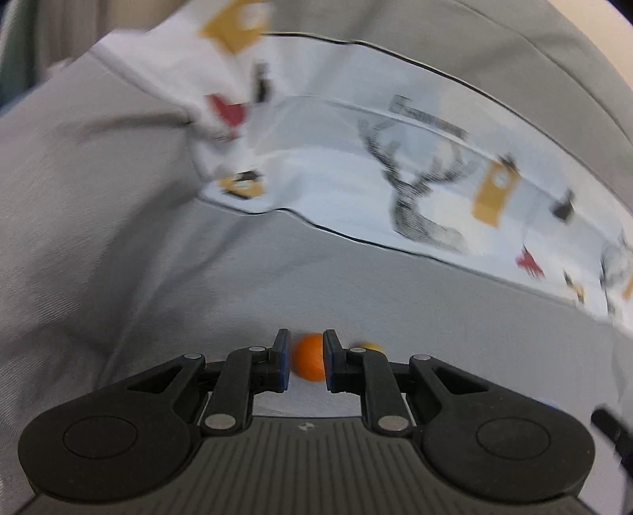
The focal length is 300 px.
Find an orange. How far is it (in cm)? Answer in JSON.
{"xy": [308, 349], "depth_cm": 21.9}
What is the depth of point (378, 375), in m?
0.085
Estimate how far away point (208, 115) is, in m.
0.242
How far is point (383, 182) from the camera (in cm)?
42.0
